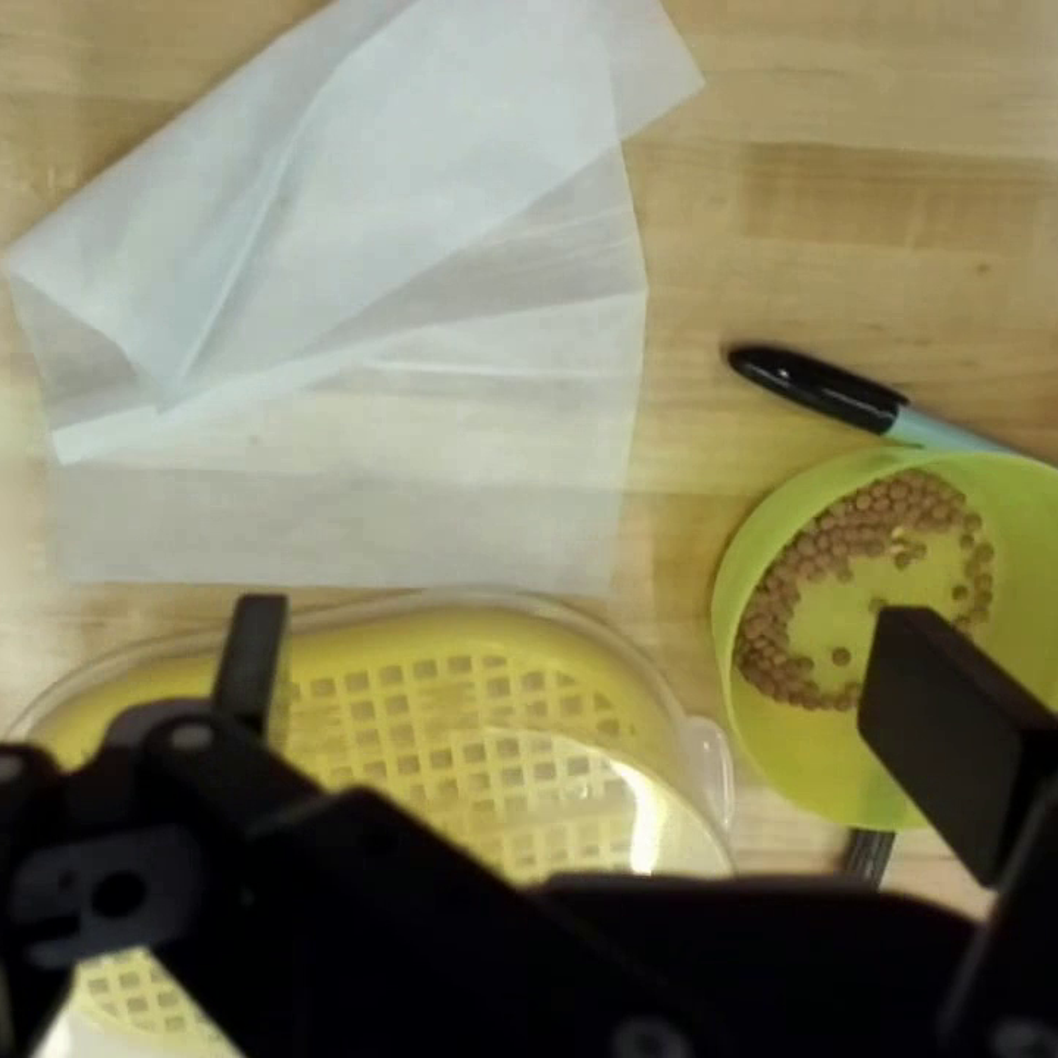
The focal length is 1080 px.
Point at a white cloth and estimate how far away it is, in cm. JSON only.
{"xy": [357, 296], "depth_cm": 31.6}
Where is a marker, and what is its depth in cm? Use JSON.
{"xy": [828, 388], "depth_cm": 32.2}
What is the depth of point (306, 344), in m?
0.320
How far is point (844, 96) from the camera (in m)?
0.305
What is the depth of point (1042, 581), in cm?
35.2
